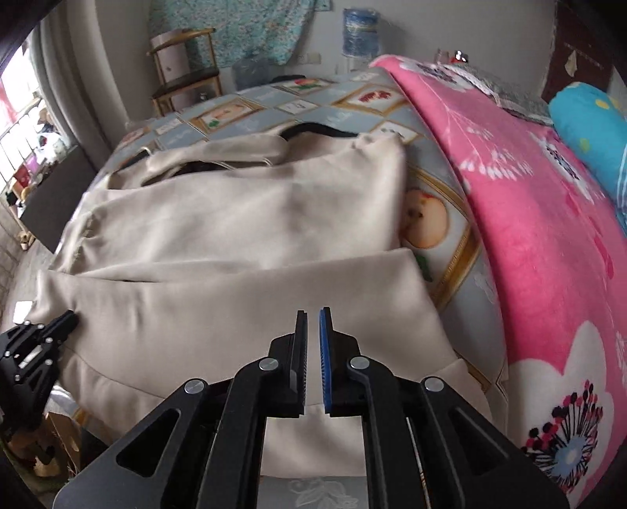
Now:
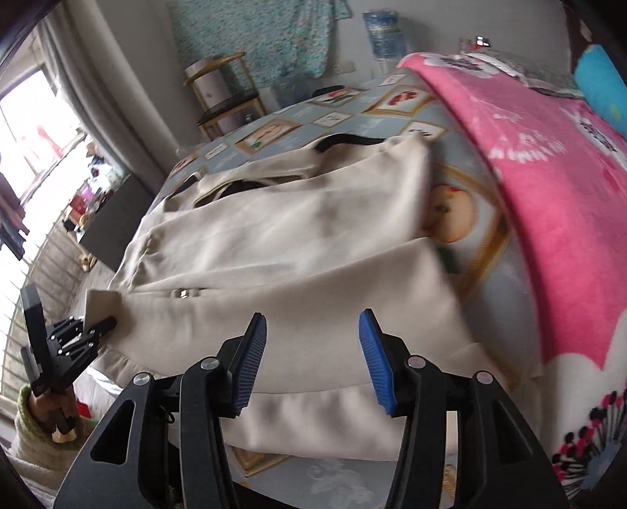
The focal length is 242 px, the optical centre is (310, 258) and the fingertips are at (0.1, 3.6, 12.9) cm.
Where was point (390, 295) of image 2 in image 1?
[373, 303]
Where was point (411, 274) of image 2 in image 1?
[392, 282]
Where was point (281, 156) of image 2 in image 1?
[242, 139]
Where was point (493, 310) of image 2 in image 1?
[466, 319]
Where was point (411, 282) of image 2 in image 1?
[395, 292]
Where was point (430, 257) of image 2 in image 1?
[411, 265]
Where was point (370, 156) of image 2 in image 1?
[342, 151]
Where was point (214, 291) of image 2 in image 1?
[166, 286]
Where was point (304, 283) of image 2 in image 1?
[273, 285]
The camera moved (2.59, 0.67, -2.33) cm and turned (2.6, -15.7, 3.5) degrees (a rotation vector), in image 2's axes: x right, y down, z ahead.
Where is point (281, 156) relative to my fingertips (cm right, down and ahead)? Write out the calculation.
In image 1: (242, 139)
Lens distortion: too large to triangulate
Depth ≈ 31.4 cm
Right of the camera ≈ -4.1 cm
Down from the camera ≈ -14.3 cm
Offset = (right, down, depth) - fingertips = (-4.1, -14.3, 31.4) - (0.1, 3.6, 12.9) = (-4.2, -17.9, 18.5) cm
Between the fingers? no
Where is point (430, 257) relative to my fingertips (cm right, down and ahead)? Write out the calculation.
In image 1: (411, 265)
Lens distortion: small
Without the rotation = (411, 265) rotated by (-2.6, 15.7, -3.5) degrees = (502, 269)
Parallax in x = 502 - 430 = 72 px
Pixels from centre = 502 - 310 = 192 px
Depth = (focal length · move right - pixels from centre · move ahead) / parallax = (242 · 2.59 - 192 · (-2.33)) / 72 = (626.78 - (-447.36)) / 72 = 1074.14 / 72 = 14.9 cm
Right of the camera ≈ 8.1 cm
Down from the camera ≈ -0.1 cm
Offset = (right, down, depth) - fingertips = (8.1, -0.1, 14.9) - (0.1, 3.6, 12.9) = (8.0, -3.7, 2.0) cm
Between the fingers? no
